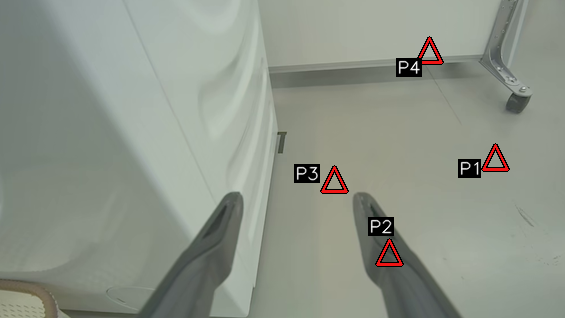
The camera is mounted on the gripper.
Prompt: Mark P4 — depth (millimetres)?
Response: ~782mm.

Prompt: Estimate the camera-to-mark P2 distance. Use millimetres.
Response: ~78mm.

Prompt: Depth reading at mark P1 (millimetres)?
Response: ~574mm.

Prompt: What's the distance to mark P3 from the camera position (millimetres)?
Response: ~581mm.

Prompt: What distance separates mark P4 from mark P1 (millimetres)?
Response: ~351mm.

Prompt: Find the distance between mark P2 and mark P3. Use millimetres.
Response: ~508mm.

